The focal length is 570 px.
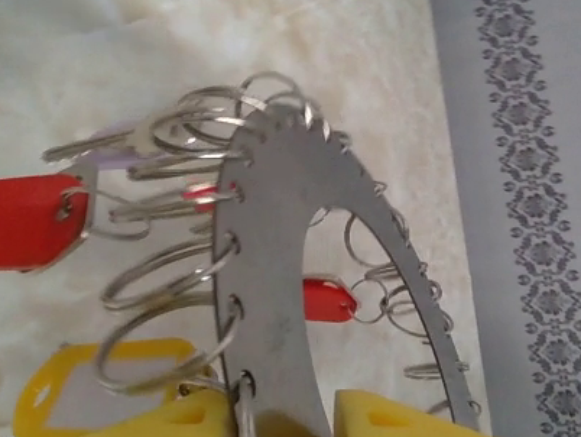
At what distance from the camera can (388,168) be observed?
520mm

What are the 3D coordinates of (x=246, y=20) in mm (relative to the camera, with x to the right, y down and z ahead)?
(-28, -127, 364)

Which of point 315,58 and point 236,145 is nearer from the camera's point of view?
point 236,145

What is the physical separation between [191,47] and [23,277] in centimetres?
16.1

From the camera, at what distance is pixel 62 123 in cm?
23.6

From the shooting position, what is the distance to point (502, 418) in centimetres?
71.9

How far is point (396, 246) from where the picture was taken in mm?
179

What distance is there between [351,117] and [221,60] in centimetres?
16.4

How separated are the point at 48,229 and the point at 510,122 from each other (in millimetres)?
703

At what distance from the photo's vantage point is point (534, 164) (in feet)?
2.347

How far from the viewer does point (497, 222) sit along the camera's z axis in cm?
73.6

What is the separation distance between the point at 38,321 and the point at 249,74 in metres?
0.205

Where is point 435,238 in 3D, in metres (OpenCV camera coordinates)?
(0.152, 0.020, 0.597)

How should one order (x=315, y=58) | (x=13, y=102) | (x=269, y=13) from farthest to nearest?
(x=315, y=58)
(x=269, y=13)
(x=13, y=102)

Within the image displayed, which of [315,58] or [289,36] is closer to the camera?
[289,36]

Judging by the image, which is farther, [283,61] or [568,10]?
[568,10]

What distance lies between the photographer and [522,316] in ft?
2.342

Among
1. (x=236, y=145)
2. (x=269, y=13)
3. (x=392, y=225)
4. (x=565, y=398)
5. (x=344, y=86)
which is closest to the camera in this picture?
(x=236, y=145)

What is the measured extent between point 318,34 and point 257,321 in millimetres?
389

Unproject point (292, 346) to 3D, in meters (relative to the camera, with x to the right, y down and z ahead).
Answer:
(0.000, 0.022, 0.099)

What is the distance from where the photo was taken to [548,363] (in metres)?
0.695

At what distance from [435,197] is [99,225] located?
0.443 metres

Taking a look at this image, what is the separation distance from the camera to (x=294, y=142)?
5.02 inches
